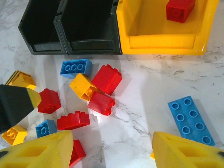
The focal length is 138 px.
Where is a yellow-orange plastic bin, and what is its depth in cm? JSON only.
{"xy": [161, 43], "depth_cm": 20.2}
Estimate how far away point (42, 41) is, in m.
0.35
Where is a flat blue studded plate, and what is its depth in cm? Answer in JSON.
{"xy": [190, 120], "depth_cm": 17.3}
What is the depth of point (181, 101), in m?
0.18
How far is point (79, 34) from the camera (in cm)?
29.5
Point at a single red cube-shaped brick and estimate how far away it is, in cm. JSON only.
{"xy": [179, 9], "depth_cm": 21.4}
